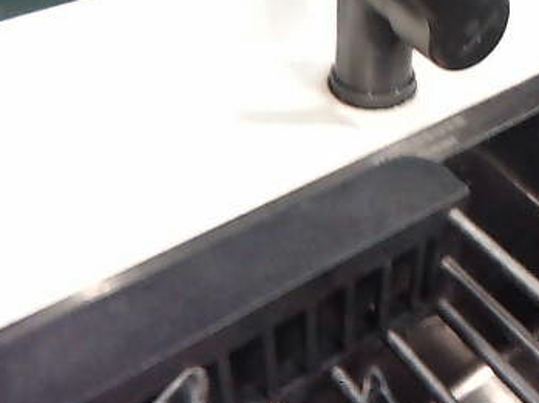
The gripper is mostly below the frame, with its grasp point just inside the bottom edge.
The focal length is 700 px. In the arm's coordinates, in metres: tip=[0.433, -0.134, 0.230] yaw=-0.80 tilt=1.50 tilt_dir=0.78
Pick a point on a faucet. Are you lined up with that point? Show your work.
Faucet: at (386, 8)
Going straight down, the gripper lands: below the picture
Offset right in the picture ~ 0.018 m
Offset up in the picture ~ 0.231 m
Picture right, in the arm's axes = (cos(yaw), sin(yaw)) = (cos(-0.80), sin(-0.80)) = (0.697, -0.717)
Picture up, in the arm's axes = (-sin(yaw), cos(yaw)) = (0.717, 0.697)
Move = offset right * picture right + offset up * picture up = 0.018 * (0.697, -0.717) + 0.231 * (0.717, 0.697) = (0.178, 0.148) m
Goal = tip + move = (0.433, -0.134) + (0.178, 0.148) = (0.611, 0.014) m
Distance to move = sqrt(0.178**2 + 0.148**2) = 0.231 m
Lined up (within 0.02 m)? 0.231 >= 0.02, so no
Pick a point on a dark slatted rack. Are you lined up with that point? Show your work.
Dark slatted rack: at (215, 287)
Going straight down, the gripper lands: below the picture
Offset right in the picture ~ -0.051 m
Offset up in the picture ~ 0.129 m
Picture right, in the arm's axes = (cos(yaw), sin(yaw)) = (cos(-0.80), sin(-0.80)) = (0.697, -0.717)
Picture up, in the arm's axes = (-sin(yaw), cos(yaw)) = (0.717, 0.697)
Move = offset right * picture right + offset up * picture up = -0.051 * (0.697, -0.717) + 0.129 * (0.717, 0.697) = (0.057, 0.126) m
Goal = tip + move = (0.433, -0.134) + (0.057, 0.126) = (0.490, -0.008) m
Distance to move = sqrt(0.057**2 + 0.126**2) = 0.138 m
Lined up (within 0.02 m)? 0.138 >= 0.02, so no
